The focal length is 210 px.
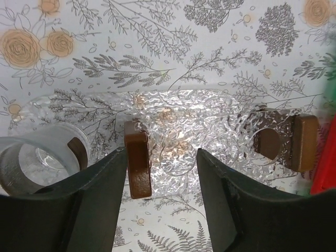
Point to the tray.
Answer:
(210, 121)

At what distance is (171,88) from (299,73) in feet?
0.583

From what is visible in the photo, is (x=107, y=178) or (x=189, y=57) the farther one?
(x=189, y=57)

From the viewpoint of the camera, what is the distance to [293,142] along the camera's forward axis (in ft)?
0.696

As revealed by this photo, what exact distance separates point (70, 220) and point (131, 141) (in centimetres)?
11.0

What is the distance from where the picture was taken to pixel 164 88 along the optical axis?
0.249 metres

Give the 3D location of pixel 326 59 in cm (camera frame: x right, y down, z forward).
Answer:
(22.2, -9.3, 27.7)

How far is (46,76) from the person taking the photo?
226 mm

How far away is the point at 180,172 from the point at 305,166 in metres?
0.141

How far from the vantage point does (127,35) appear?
9.10 inches

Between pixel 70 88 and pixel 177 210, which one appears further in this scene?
pixel 177 210

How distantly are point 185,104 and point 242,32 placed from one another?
0.113 m

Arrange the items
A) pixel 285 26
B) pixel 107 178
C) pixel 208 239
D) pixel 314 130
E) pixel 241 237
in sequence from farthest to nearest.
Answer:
pixel 208 239
pixel 285 26
pixel 314 130
pixel 107 178
pixel 241 237

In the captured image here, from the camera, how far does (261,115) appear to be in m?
0.204

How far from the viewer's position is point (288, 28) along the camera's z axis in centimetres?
25.9

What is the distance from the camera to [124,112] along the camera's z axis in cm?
24.7

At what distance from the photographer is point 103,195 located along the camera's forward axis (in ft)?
0.305

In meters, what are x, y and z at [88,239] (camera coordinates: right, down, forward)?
(-0.028, 0.042, 0.077)
